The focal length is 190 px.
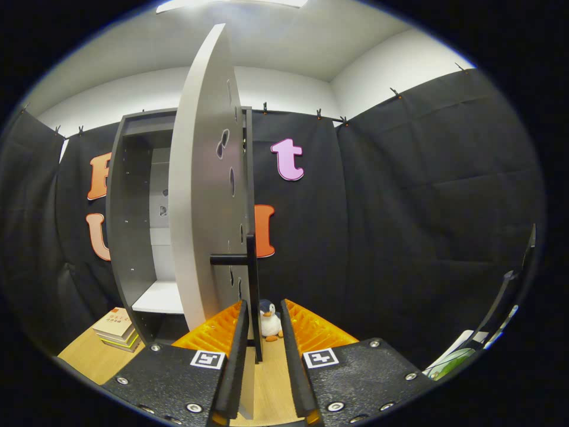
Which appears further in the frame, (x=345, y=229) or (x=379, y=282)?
(x=345, y=229)

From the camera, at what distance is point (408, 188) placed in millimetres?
828

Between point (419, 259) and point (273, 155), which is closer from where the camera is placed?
point (419, 259)

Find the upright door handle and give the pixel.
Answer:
(253,296)

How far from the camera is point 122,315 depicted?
486 mm

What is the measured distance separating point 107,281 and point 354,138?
6.169 ft

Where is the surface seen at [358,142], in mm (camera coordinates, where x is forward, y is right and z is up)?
(1167, 510, 546)

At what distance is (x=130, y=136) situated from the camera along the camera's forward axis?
38.5cm

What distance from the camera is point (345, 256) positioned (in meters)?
1.214

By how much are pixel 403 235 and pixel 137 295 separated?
1151 millimetres

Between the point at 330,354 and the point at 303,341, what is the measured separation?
0.024 m

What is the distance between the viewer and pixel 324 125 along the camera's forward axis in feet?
4.072

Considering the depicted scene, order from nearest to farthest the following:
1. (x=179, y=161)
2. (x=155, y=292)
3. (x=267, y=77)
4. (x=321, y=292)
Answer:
(x=179, y=161) → (x=155, y=292) → (x=321, y=292) → (x=267, y=77)

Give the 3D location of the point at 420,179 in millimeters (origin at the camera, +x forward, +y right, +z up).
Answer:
(750, 653, 188)

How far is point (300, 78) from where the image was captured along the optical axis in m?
1.634

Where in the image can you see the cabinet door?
(203,178)

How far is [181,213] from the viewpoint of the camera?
113 mm

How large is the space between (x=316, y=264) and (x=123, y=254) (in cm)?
103.2

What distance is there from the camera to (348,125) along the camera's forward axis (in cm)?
124.4
